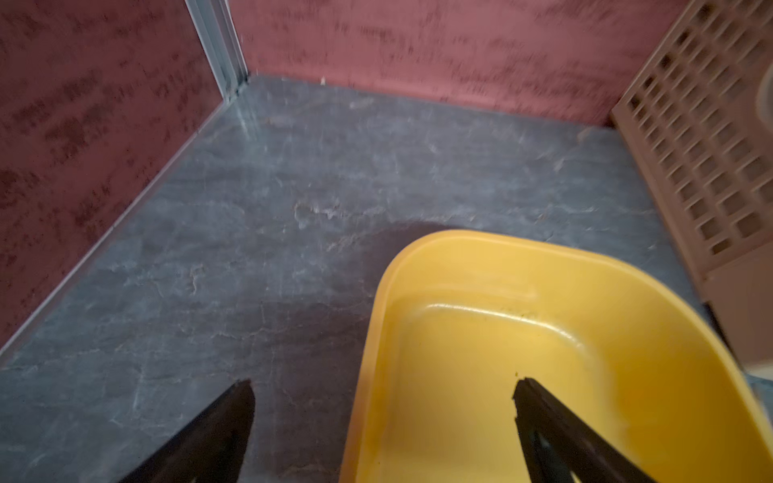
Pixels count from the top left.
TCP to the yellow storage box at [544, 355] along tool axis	6.8 centimetres
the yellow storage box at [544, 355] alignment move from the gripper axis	right: 10.9 centimetres, down: 6.0 centimetres
